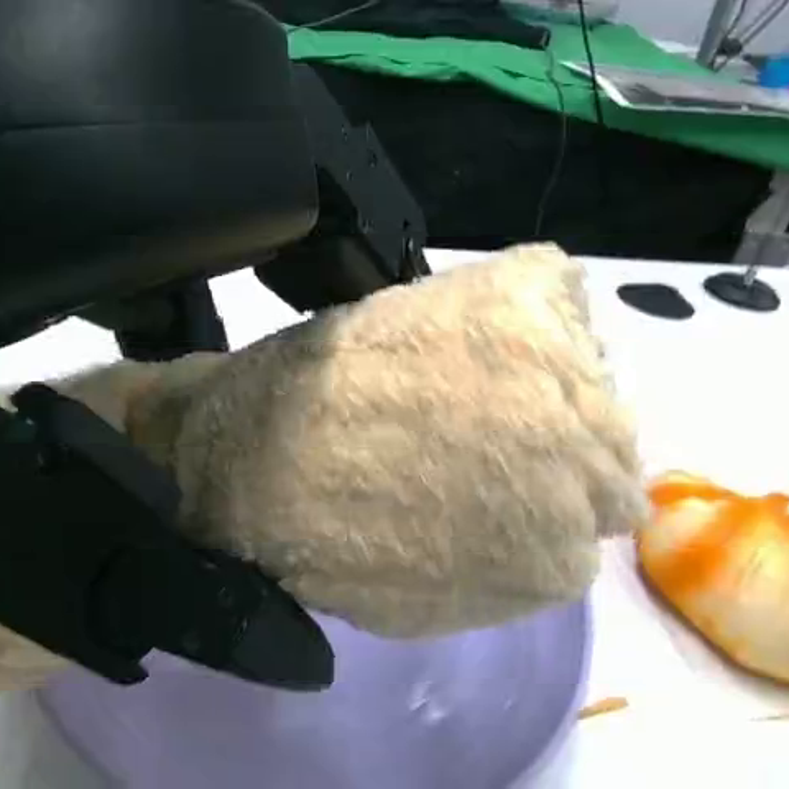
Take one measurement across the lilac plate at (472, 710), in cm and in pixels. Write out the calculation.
Physical size ≈ 15.2 cm
Edges: (58, 723), (581, 693)
Size in the image = sqrt((581 - 58)^2 + (723 - 693)^2) = 524 px
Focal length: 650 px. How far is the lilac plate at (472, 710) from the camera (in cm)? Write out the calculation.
Depth = focal length * physical size / size in the image = 650 * 15.2 / 524 = 18.9 cm
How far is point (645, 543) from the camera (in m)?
0.264
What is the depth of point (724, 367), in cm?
41.4
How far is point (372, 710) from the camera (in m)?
0.205
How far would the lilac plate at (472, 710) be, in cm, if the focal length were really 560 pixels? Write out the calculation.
Depth = focal length * physical size / size in the image = 560 * 15.2 / 524 = 16.2 cm
